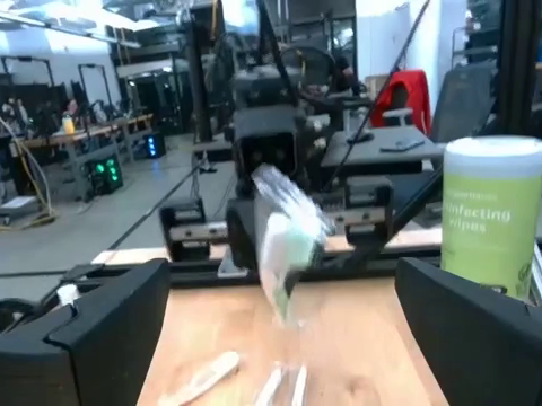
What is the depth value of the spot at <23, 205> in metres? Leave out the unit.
4.22
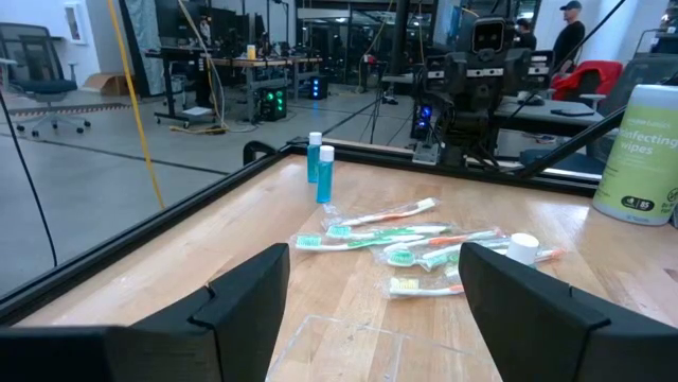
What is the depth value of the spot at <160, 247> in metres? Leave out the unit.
0.42
